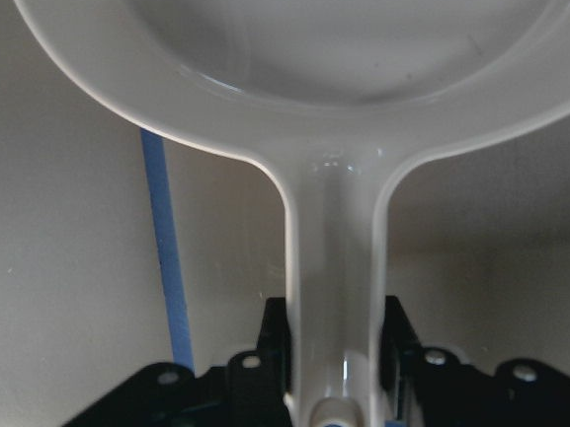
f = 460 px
When the spot at (421, 91) and the spot at (142, 289) are compared by camera distance, the farther is the spot at (142, 289).
The nearer to the camera, of the spot at (11, 157) and the spot at (528, 398), is the spot at (528, 398).
The estimated depth of the spot at (501, 255) from the camera is 8.1 inches.
The estimated depth of the spot at (495, 174) from the camera is 7.9 inches.
The distance from the camera to the spot at (125, 90) is 6.3 inches.
The segment joining the spot at (421, 91) and the spot at (125, 90) has a length of 4.4 inches.
